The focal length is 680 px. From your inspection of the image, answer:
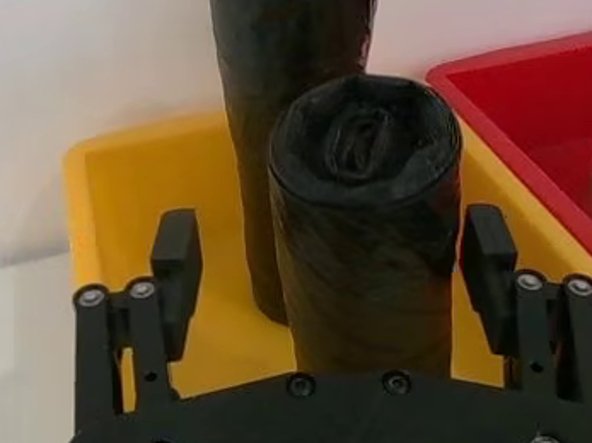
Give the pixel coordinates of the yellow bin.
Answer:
(101, 189)

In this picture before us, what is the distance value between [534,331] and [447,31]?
9.92 inches

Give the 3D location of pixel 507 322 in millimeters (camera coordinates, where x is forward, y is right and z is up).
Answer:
(146, 46, -22)

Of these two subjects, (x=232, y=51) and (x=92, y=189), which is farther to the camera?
(x=92, y=189)

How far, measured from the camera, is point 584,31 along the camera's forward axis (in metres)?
0.384

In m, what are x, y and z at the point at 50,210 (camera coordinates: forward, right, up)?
(0.354, -0.128, 0.006)

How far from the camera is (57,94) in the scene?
1.036 ft

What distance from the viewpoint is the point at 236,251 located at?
351mm

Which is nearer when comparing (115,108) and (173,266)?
(173,266)

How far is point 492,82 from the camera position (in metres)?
0.357

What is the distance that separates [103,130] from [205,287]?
0.305ft

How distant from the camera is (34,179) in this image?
0.341 meters

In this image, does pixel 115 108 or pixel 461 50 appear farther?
pixel 461 50

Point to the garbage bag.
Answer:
[365, 205]

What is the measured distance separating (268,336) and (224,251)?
0.197 feet

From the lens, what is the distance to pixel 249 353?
304mm

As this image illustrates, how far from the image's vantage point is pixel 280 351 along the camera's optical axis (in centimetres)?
30.5

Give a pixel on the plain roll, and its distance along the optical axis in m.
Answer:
[289,11], 0.206 m

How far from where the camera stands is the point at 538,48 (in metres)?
0.364

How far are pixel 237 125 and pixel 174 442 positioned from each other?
159 millimetres
